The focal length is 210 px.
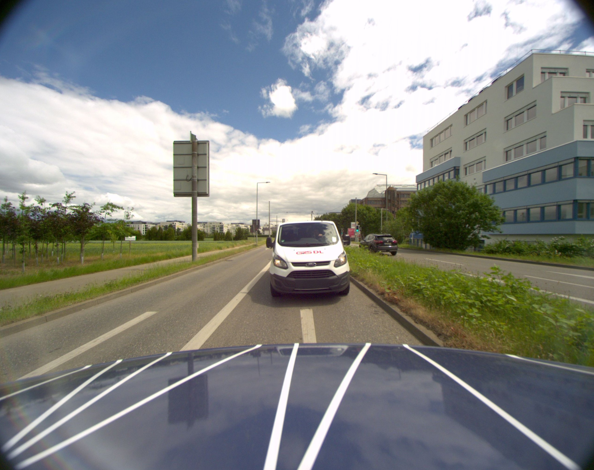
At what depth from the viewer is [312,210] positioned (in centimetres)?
4195

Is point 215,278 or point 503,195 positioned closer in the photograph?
point 215,278

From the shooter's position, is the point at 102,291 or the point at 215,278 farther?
the point at 215,278

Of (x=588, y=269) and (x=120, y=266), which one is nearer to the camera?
(x=588, y=269)

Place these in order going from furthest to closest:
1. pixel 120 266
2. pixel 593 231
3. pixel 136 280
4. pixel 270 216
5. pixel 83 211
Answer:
pixel 270 216 → pixel 593 231 → pixel 83 211 → pixel 120 266 → pixel 136 280

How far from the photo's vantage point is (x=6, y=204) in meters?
19.7

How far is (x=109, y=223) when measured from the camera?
1962 centimetres

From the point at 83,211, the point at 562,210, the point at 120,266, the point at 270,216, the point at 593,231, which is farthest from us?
the point at 270,216

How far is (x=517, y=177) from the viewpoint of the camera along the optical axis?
2316cm

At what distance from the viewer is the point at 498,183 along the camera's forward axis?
26.9 meters

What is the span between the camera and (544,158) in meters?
20.5

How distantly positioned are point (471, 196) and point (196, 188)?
19529 mm

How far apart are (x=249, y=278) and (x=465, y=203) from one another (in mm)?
16674

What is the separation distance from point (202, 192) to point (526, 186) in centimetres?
3133

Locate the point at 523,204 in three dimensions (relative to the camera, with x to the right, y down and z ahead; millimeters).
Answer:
(23850, -3162, 22385)

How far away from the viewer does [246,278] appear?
8460mm

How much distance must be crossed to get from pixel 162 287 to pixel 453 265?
1309 centimetres

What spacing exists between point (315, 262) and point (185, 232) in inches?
2977

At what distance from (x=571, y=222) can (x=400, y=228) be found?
1369cm

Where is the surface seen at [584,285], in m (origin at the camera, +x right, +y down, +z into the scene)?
(8.96, 1.56, 6.60)

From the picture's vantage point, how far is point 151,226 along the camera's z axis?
71242 millimetres

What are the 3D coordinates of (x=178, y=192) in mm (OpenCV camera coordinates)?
(-7328, -2585, 13062)

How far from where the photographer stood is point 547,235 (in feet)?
68.7
